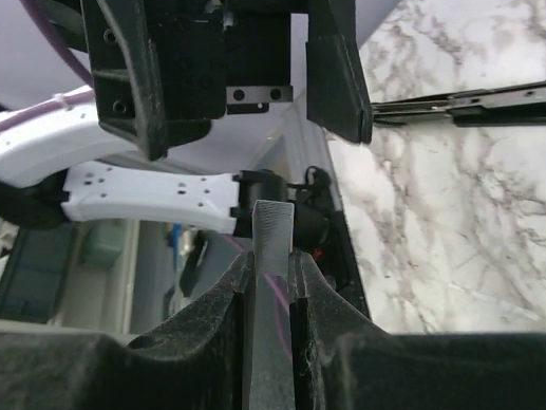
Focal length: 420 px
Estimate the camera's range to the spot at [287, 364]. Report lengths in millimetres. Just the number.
581
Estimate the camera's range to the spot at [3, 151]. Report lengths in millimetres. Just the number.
386
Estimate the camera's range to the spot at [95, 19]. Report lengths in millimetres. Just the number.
176
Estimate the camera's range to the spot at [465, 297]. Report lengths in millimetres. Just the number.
384
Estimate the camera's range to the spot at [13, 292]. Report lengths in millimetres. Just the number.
1808
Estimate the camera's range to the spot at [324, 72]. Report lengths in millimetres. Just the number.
177
